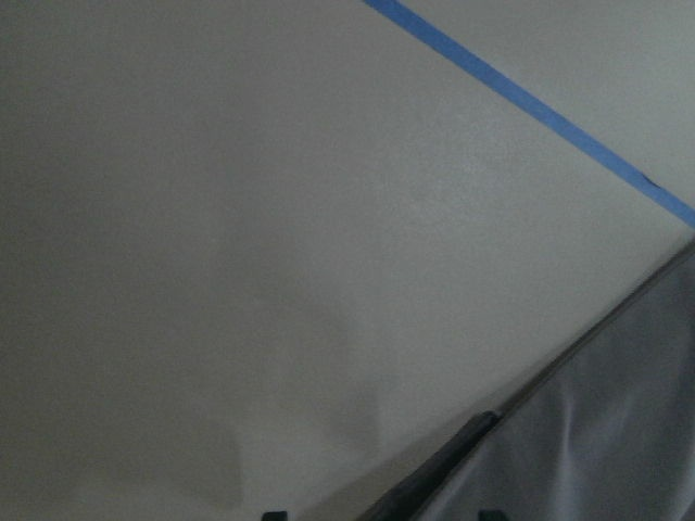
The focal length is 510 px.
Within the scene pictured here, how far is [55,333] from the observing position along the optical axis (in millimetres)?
156

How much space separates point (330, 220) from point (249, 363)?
0.061 meters

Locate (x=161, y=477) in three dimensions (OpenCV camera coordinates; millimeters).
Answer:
(-60, 69, 163)

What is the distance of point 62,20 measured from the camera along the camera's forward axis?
0.166 meters

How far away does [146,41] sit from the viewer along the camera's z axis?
0.574ft

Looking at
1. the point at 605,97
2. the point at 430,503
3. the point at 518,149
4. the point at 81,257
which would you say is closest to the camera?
the point at 81,257

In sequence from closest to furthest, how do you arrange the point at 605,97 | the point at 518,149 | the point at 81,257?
1. the point at 81,257
2. the point at 518,149
3. the point at 605,97

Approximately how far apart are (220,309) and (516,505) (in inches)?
5.79

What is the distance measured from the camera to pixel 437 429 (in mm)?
203

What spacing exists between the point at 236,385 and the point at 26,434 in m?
0.063

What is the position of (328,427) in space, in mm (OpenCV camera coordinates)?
(-7, 60, 186)

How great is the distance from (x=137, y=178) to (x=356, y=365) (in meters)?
0.103

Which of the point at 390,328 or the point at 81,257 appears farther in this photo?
the point at 390,328

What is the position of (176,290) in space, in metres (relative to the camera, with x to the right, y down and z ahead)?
(-0.058, 0.009, 0.171)

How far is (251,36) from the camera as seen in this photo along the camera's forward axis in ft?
0.623

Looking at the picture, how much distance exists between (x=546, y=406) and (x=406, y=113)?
141 mm

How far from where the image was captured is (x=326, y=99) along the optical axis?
7.82 inches

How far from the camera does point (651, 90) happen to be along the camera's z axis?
273 mm

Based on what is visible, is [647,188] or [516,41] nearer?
[516,41]

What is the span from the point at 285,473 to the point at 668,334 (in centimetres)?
20.5

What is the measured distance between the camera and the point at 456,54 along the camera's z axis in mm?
223

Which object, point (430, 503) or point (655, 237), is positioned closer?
point (430, 503)

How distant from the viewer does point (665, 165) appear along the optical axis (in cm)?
27.0
